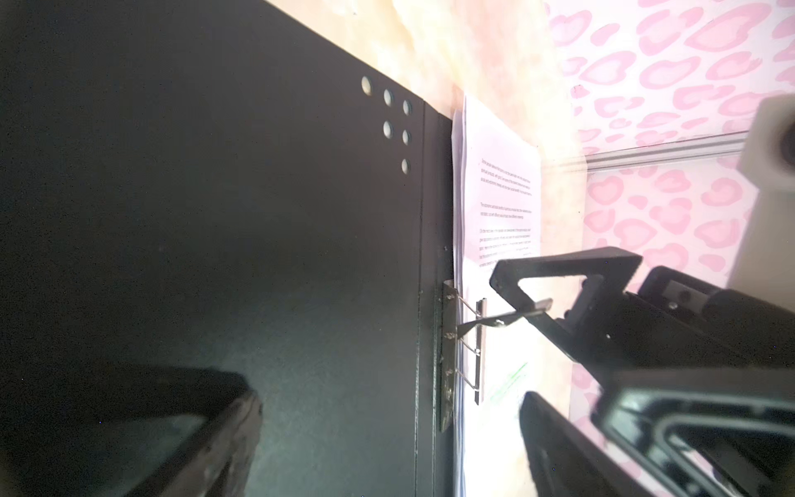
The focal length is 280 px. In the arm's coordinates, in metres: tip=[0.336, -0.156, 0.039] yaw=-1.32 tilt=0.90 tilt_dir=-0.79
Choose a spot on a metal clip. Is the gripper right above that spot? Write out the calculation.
Metal clip: pixel (468, 344)
Going straight down, the gripper lands at: (323, 373)
Error right in the image ≈ 0.129 m
Error up in the image ≈ -0.025 m, ignoring height (the point only appears above the landing spot because of the viewpoint)
Image right, in the arm's axes = (cos(yaw), sin(yaw)) = (cos(-1.32), sin(-1.32)) = (0.248, -0.969)
Image up, in the arm's axes = (-sin(yaw), cos(yaw)) = (0.969, 0.248)
Move = error right * image right + error up * image up = 0.129 * (0.248, -0.969) + (-0.025) * (0.969, 0.248) = (0.008, -0.131) m
Goal = tip + move = (0.336, -0.156) + (0.008, -0.131) = (0.344, -0.287) m
Length of the move = sqrt(0.008^2 + (-0.131)^2) = 0.131 m
Lined up (within 0.02 m)? 0.131 >= 0.02, so no
